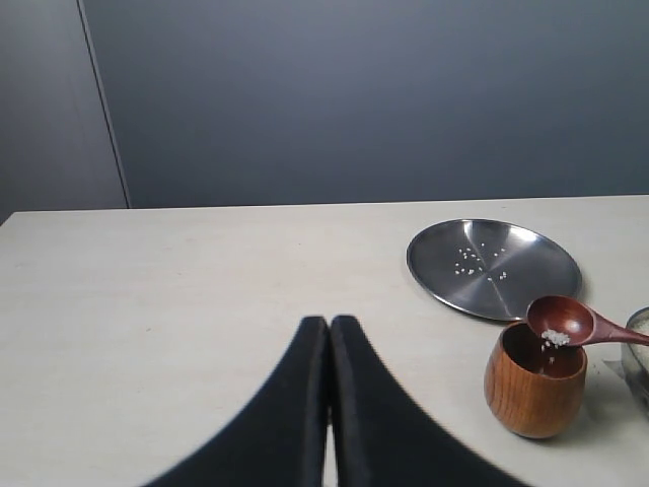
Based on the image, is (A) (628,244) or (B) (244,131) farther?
(B) (244,131)

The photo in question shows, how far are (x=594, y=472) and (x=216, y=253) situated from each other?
47.2cm

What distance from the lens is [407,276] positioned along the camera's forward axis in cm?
61.4

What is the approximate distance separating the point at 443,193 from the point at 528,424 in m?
0.715

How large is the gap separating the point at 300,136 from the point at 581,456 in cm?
74.2

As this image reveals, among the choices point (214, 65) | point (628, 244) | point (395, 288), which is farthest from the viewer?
point (214, 65)

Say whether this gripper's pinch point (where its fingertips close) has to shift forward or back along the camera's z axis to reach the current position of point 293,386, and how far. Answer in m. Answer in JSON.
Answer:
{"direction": "back", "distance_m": 0.035}

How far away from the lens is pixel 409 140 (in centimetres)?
100.5

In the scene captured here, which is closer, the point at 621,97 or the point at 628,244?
the point at 628,244

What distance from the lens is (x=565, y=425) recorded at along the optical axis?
1.308 ft

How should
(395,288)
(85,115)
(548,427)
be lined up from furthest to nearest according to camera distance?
(85,115), (395,288), (548,427)

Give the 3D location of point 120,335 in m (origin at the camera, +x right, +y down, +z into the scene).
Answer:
(-0.214, 0.121, 0.532)

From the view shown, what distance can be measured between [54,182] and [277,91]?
502mm

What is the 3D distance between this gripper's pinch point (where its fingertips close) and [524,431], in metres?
0.354

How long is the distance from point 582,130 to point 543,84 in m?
0.134

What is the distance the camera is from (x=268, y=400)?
0.081 m

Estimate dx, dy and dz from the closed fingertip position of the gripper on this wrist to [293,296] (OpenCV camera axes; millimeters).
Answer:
(-36, 57, 464)

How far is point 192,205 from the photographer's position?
1.094 metres

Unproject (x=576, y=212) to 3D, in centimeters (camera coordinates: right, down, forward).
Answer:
(37.8, -1.3, 75.0)

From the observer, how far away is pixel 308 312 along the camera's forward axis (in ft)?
1.833

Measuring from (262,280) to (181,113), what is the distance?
0.511 metres

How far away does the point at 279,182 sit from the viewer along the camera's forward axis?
41.75 inches

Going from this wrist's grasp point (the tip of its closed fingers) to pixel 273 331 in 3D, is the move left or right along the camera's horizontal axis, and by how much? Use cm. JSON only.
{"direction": "left", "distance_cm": 5.5}

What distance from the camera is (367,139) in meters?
1.005

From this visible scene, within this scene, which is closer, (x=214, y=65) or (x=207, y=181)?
(x=214, y=65)

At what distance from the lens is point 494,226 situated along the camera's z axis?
0.684m

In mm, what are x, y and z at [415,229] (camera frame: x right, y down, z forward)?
(132, 13, 711)
